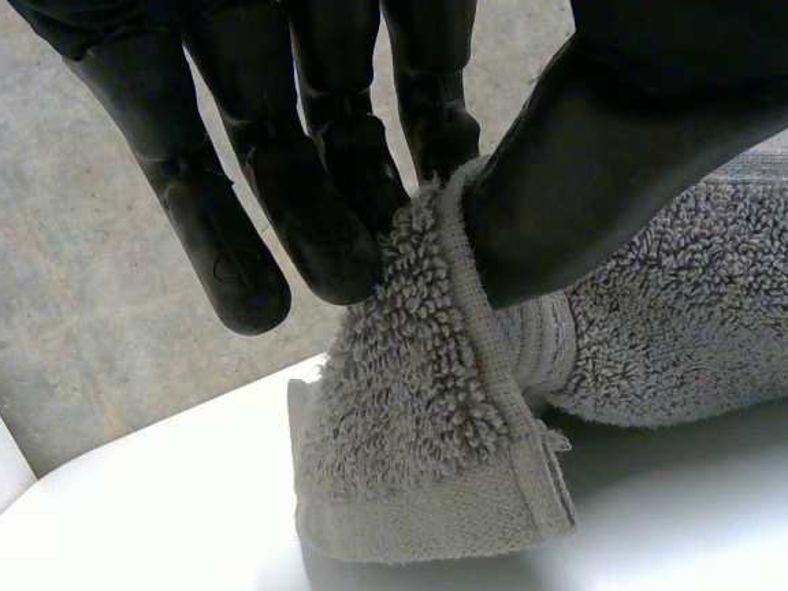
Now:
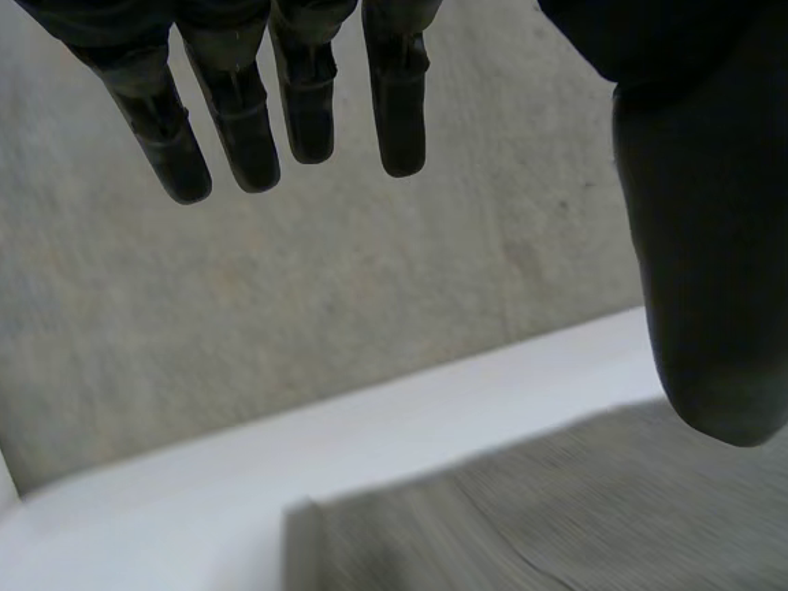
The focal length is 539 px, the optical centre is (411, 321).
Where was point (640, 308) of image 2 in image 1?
hidden
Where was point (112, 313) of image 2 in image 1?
[100, 287]
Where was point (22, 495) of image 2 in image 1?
[39, 475]
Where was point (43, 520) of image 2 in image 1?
[58, 491]
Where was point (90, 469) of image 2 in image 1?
[102, 443]
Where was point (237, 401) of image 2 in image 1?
[237, 361]
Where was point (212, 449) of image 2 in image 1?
[216, 408]
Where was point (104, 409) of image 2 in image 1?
[106, 383]
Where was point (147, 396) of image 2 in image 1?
[146, 365]
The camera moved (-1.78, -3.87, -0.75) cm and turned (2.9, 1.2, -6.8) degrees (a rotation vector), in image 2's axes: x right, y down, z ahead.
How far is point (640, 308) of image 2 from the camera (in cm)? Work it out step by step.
Same point in image 1: hidden, so can't triangulate
Estimated depth ≈ 68.7 cm
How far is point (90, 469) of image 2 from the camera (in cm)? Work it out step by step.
Same point in image 1: (102, 443)
Lens distortion: small
With the camera's turn undone = (102, 443) rotated by (-2.9, -1.2, 6.8) degrees = (69, 434)
Shift in y = 434 - 469 = -35 px
Pixels from centre = 434 - 321 = 113 px
Depth = (focal length * move down - pixels from centre * move ahead) / shift = (539 * (-3.87) - 113 * (-0.75)) / (-35) = (-2085.93 - (-84.75)) / (-35) = -2001.18 / (-35) = 57.2 cm
